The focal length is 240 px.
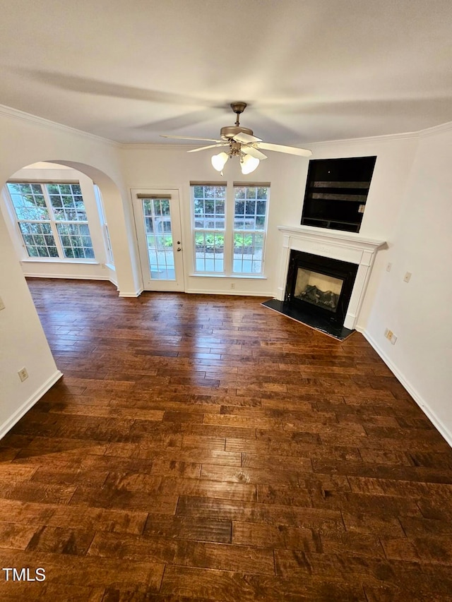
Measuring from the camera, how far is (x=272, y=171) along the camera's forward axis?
3.87 meters

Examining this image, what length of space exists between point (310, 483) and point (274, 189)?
151 inches

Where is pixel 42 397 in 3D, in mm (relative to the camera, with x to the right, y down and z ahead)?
(-1830, 962, 2434)

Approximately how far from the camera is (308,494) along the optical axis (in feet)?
5.63

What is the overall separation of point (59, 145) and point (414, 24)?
3.11m

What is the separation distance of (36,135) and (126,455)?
119 inches

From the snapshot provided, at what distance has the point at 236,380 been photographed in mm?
2691

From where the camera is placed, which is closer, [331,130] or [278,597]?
[278,597]

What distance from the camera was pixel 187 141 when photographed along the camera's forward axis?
11.4 feet

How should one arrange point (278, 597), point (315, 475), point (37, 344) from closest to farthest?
point (278, 597), point (315, 475), point (37, 344)

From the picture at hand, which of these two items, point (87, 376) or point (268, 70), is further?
point (87, 376)

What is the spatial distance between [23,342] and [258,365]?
2.38 m

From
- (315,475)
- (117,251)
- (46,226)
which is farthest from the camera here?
(46,226)

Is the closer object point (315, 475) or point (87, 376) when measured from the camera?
point (315, 475)

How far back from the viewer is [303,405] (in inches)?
94.8

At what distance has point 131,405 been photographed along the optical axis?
2.37m

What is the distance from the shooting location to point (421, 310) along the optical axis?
250cm

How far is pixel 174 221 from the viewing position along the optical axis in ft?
14.2

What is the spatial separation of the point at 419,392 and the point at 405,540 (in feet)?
4.55

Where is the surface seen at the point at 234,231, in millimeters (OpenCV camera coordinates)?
(157, -1240, 4340)

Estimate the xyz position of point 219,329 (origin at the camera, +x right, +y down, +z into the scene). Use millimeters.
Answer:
(-99, 427, 3605)

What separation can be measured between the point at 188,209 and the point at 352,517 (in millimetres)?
4250

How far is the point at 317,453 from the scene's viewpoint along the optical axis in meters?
1.98
